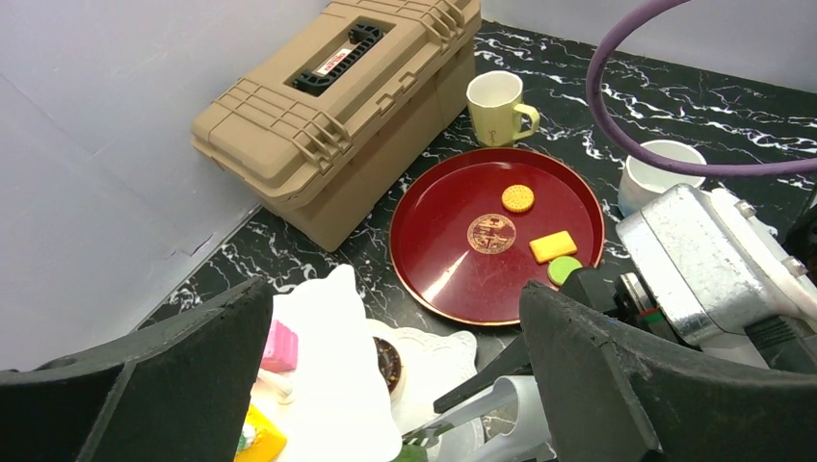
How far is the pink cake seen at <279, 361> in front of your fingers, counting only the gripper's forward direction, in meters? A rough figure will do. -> 0.04 meters along the approach axis.
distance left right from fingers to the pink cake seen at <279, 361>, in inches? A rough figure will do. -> 3 inches to the left.
